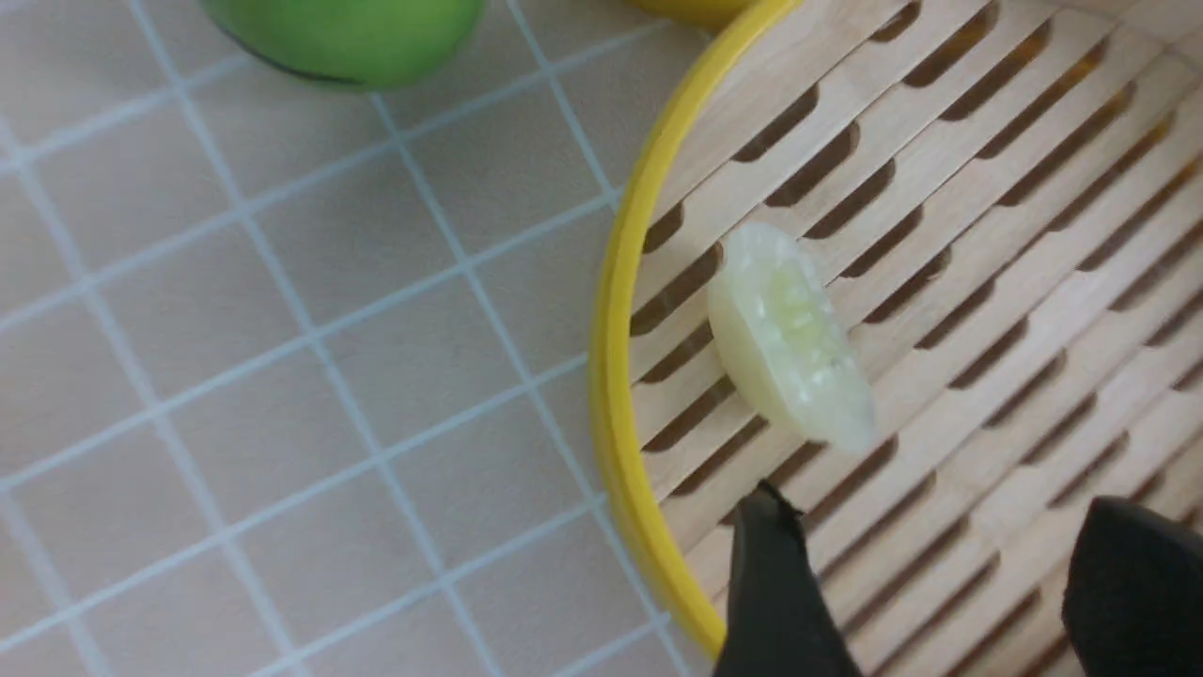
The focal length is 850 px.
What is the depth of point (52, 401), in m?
0.234
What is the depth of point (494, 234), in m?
0.244
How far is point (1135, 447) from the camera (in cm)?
22.8
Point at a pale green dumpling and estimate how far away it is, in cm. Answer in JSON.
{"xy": [795, 374], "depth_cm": 19.3}
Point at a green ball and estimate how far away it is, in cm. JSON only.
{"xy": [349, 43], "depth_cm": 19.7}
